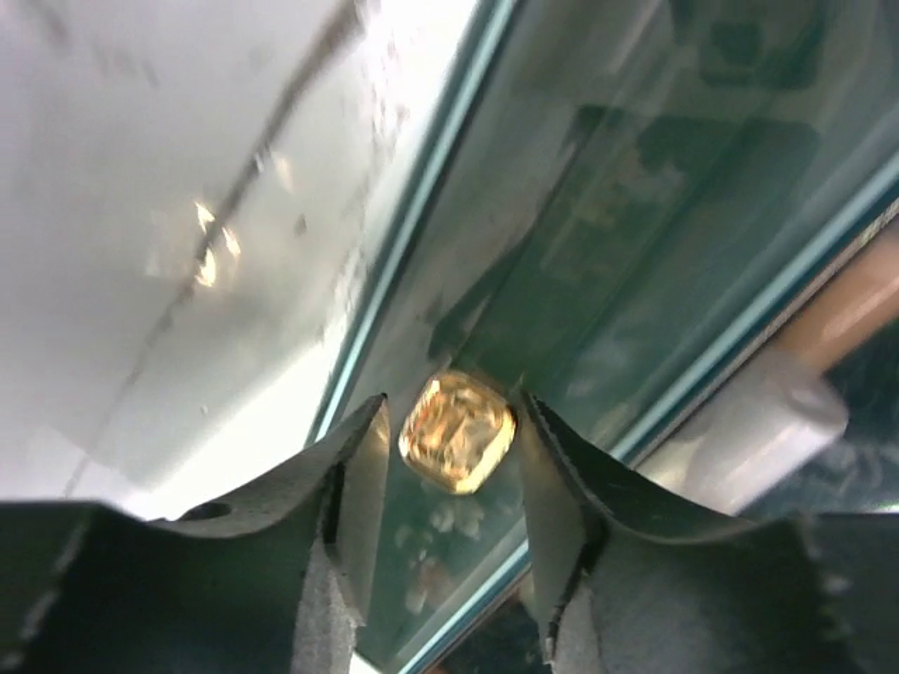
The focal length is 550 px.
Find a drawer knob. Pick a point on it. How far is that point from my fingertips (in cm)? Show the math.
Where the fingertips would meet: at (451, 408), depth ≈ 14.9 cm
Drawer knob: at (457, 431), depth ≈ 15.1 cm
Ahead = object depth − fingertip depth = 15.1 − 14.9 = 0.2 cm
Right of the fingertips ≈ 0.2 cm
Down from the fingertips ≈ 0.7 cm
Total distance = √(ahead² + right² + down²) = √(0.2² + 0.2² + 0.7²) = 0.8 cm
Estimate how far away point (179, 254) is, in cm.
7.6
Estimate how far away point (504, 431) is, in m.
0.15
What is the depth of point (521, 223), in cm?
13.5
